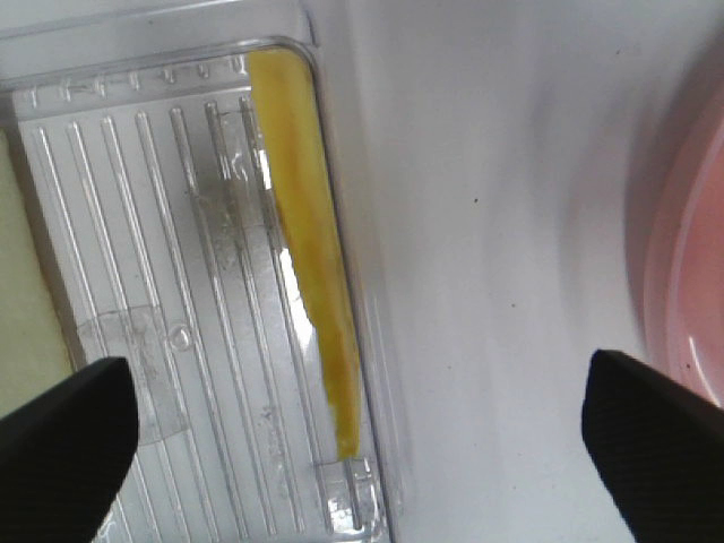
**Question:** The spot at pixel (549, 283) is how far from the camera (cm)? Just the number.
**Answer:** 19

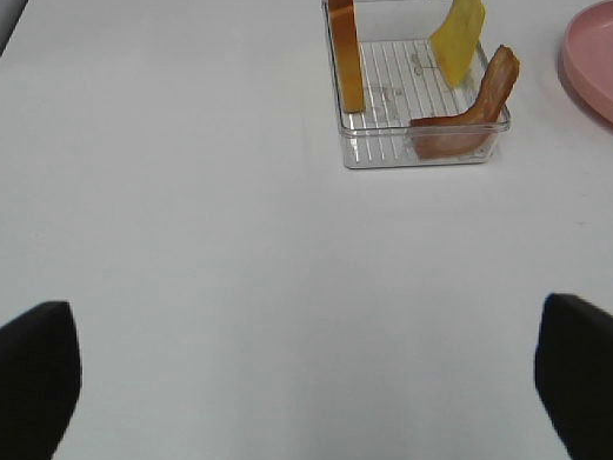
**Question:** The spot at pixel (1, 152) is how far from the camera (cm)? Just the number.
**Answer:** 49

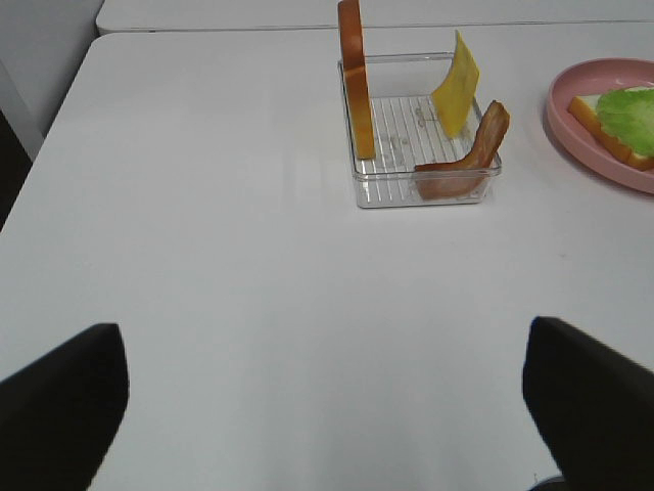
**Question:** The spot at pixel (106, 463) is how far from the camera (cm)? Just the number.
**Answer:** 33

